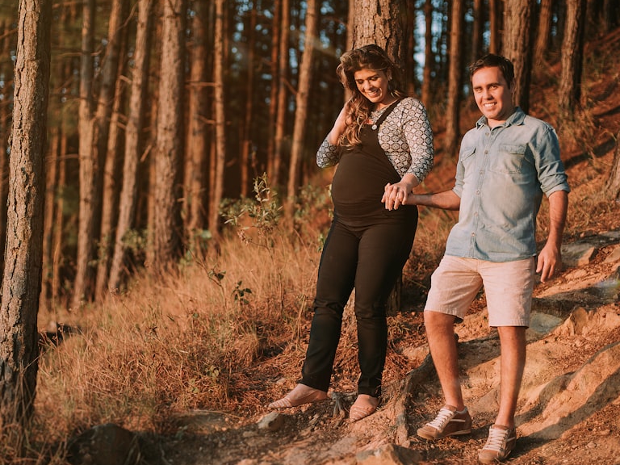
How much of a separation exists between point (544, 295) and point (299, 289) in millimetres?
2079

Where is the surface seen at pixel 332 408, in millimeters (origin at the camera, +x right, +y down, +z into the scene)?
(143, 1146, 4431)

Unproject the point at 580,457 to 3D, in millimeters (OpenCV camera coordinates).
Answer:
(1382, 1153, 3563)

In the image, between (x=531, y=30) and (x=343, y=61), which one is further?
(x=531, y=30)

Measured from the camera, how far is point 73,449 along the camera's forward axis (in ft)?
12.6

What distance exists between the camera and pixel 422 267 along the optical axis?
659 cm

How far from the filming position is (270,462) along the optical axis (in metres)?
3.91

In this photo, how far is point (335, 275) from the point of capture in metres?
4.12

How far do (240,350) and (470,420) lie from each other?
2.03 m

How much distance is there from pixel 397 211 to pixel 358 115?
627mm

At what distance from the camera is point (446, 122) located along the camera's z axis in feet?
54.8

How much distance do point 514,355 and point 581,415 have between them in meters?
0.81

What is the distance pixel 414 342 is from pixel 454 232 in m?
1.89

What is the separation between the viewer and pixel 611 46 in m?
15.8

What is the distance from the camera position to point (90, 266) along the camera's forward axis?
38.4 ft

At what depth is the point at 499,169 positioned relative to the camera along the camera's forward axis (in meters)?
3.48

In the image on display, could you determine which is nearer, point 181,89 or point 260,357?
point 260,357

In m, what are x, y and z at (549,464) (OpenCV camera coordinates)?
(1.22, 1.18, 3.54)

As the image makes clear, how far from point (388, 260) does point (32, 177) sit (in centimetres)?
231

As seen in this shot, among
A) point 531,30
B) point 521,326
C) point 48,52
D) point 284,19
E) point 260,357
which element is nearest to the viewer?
point 521,326

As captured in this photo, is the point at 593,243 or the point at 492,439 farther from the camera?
the point at 593,243

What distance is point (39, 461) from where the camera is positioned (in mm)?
3562

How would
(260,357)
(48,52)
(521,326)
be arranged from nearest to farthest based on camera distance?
(521,326) < (48,52) < (260,357)
